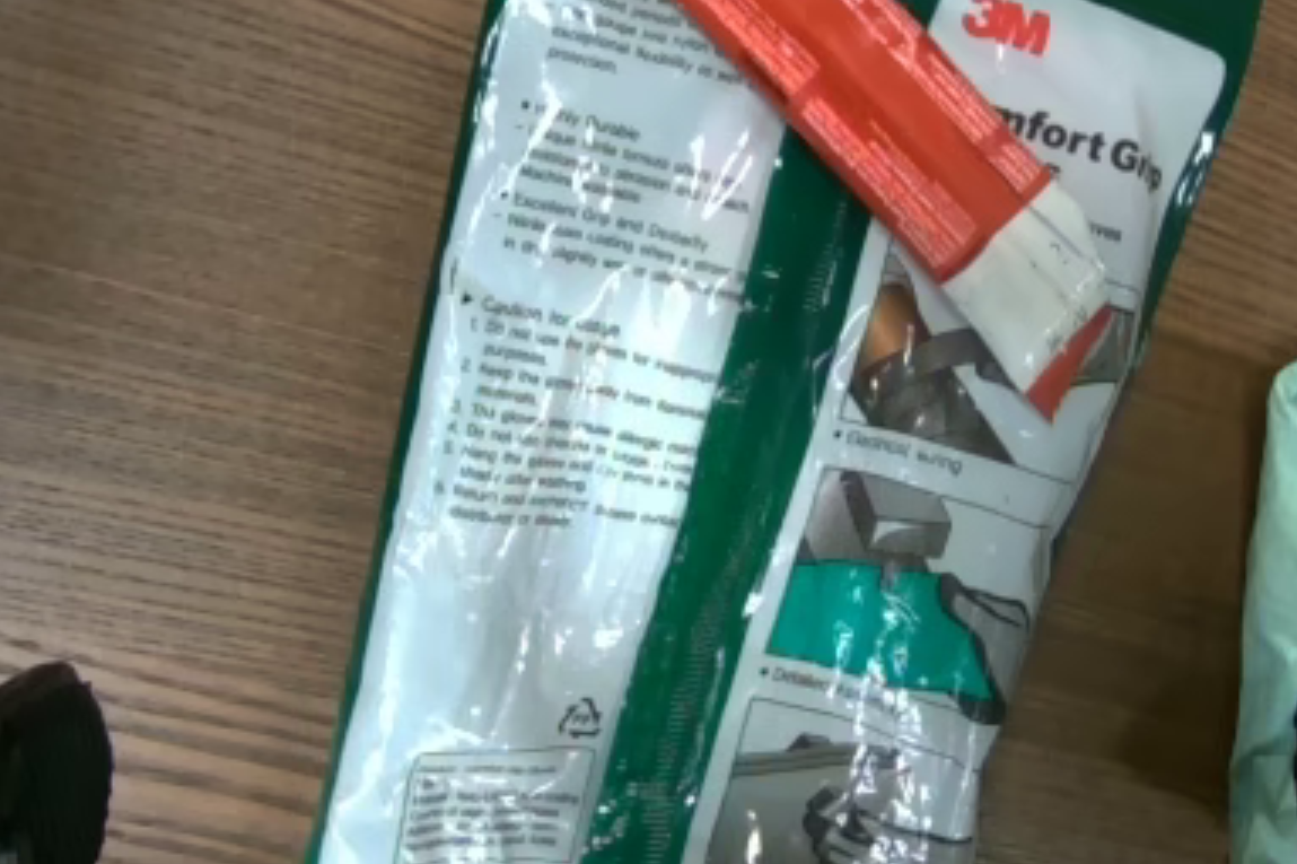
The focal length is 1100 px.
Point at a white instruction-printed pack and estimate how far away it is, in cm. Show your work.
Location: (736, 486)
Edges: (433, 287), (1100, 441)
Span in pixels = √((1100 - 433)² + (441 - 287)²) = 685 px
Actual span ≈ 12.4 cm
Distance = focal length × actual span / span in pixels = 1100 × 12.4 / 685 = 19.9 cm
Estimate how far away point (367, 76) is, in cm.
18.9
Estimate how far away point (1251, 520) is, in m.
0.233
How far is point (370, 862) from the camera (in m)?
0.190
